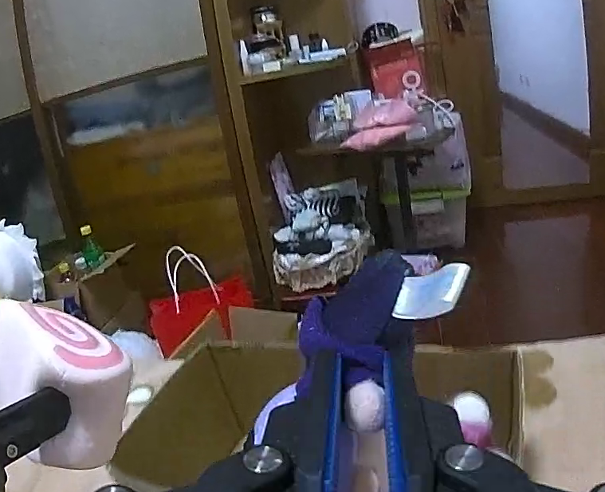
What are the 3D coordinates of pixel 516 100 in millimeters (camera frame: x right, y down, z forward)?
(854, -594, 1797)

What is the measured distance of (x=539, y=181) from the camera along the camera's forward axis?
191.5cm

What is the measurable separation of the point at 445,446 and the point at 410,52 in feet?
5.607

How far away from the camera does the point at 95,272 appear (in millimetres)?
1223

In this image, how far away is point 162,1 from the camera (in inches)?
48.82

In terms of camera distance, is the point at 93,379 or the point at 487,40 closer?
the point at 93,379

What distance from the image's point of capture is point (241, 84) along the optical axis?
1296 mm

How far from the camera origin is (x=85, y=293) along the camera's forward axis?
47.51 inches

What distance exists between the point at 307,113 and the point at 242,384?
49.49 inches

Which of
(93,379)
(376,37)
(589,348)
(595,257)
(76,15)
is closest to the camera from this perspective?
(93,379)

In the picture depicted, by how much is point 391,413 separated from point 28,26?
172.1 centimetres

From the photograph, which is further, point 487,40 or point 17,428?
point 487,40

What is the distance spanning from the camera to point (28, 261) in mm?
1104

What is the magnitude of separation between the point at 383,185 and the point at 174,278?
2.720ft

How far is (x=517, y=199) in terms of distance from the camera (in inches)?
75.95

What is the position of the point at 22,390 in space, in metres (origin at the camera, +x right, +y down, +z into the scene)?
(-0.115, 0.058, 0.171)

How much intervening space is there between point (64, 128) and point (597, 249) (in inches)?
75.06

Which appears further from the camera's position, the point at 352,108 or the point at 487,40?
the point at 487,40

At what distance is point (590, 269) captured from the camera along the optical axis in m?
1.402

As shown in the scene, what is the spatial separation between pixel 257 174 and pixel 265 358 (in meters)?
1.085

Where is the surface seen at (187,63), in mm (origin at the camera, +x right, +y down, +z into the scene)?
(-336, -514, 1310)

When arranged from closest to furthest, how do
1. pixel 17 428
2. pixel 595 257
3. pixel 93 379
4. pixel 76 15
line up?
pixel 17 428
pixel 93 379
pixel 76 15
pixel 595 257

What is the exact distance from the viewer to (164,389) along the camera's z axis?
13.32 inches
